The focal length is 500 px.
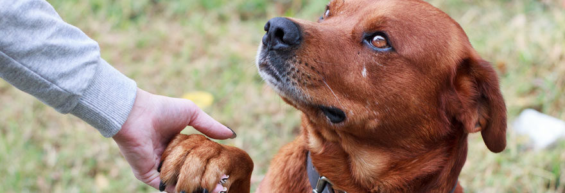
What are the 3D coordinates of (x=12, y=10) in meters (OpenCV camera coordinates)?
(-1.09, -0.35, 2.01)

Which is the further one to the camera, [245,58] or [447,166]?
[245,58]

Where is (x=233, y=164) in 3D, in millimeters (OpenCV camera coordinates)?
(-253, 349, 2572)

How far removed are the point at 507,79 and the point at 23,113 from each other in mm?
4834

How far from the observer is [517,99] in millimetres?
4879

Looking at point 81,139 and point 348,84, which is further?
point 81,139

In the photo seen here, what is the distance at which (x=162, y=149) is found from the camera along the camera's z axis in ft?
8.45

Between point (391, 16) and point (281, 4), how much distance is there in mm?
4158

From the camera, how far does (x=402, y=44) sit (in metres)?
2.57

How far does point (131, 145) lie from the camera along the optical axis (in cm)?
238

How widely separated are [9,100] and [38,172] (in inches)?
50.5

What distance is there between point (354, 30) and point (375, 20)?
12 cm

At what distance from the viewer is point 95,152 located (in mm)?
4391

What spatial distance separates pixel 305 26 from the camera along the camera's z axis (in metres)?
2.51

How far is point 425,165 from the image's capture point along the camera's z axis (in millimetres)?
2697

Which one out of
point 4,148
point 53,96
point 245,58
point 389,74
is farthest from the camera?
point 245,58

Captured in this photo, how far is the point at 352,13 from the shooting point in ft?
9.16

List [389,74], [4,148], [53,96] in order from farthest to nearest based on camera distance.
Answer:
[4,148]
[389,74]
[53,96]

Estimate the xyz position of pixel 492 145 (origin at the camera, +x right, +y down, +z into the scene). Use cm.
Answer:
(111, 26, 265)

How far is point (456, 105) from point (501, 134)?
270mm

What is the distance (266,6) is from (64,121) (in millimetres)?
3014

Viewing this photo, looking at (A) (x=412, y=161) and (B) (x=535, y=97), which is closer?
(A) (x=412, y=161)

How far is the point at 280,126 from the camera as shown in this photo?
484 centimetres
